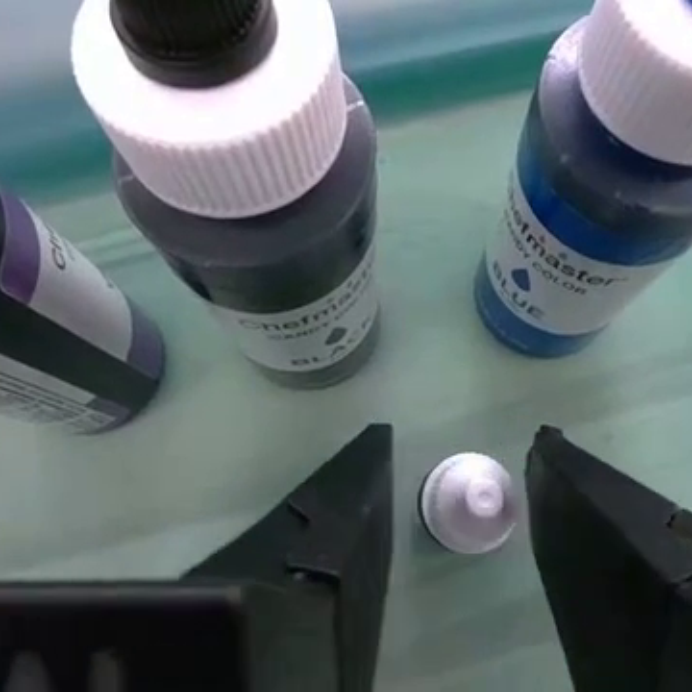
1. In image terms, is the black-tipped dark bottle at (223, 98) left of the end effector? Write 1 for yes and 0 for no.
1
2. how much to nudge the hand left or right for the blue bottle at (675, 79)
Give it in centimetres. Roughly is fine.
right 2
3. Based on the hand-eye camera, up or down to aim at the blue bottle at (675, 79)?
up
